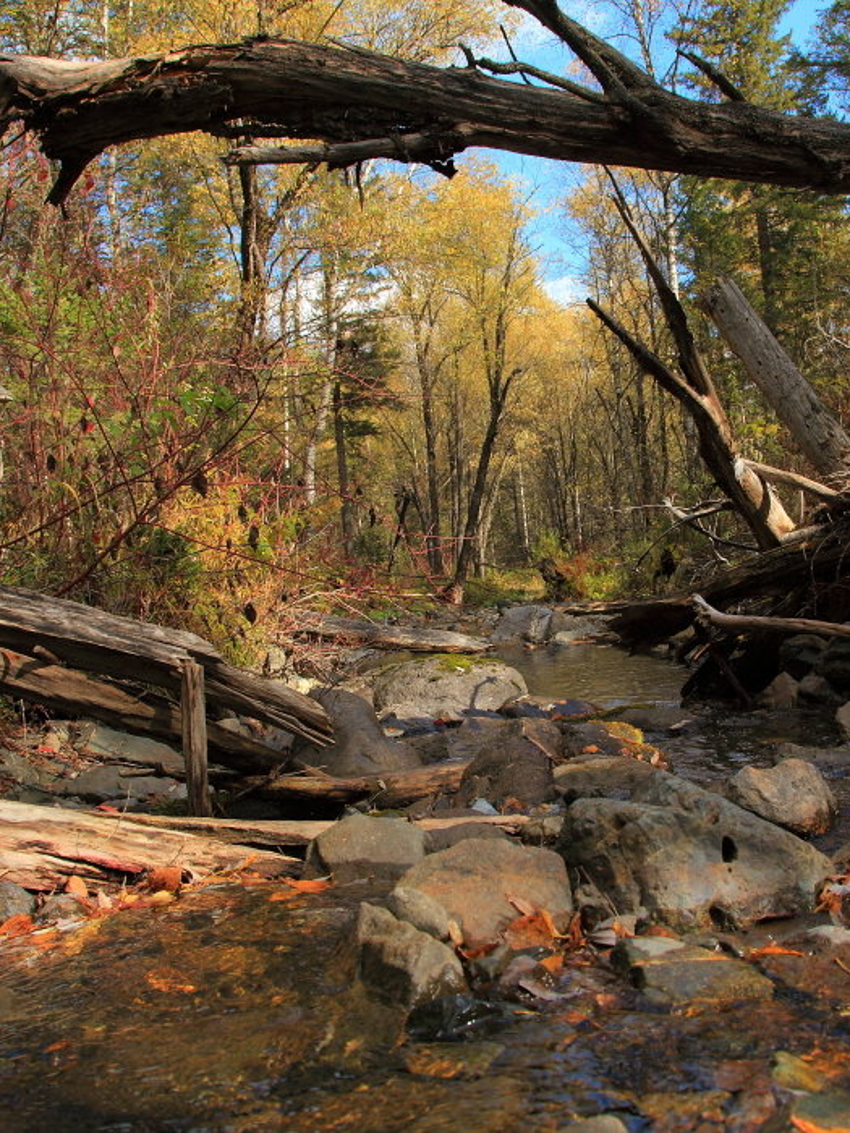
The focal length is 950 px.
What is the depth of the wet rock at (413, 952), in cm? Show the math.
Edge pixels: (353, 923), (467, 989)
Physical size ≈ 37.1 cm
Size in the image = √((467 - 353)² + (989 - 923)²) = 132 px
Depth = focal length × physical size / size in the image = 950 × 37.1 / 132 = 267.0 cm
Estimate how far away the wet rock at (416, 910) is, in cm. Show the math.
Edge pixels: (388, 895), (453, 927)
Physical size ≈ 22.7 cm
Size in the image = √((453 - 388)² + (927 - 895)²) = 72 px
Depth = focal length × physical size / size in the image = 950 × 22.7 / 72 = 299.5 cm
